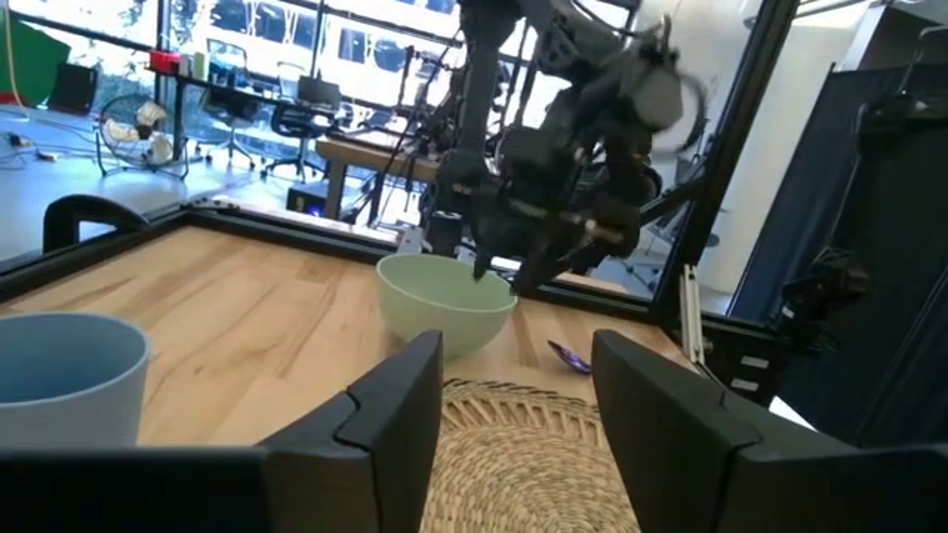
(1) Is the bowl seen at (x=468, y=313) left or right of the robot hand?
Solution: From what I can see, left.
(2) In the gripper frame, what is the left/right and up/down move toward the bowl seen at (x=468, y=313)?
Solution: The gripper should go 2.0cm left and 14.0cm down.
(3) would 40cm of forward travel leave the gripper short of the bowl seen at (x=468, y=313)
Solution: Nope.
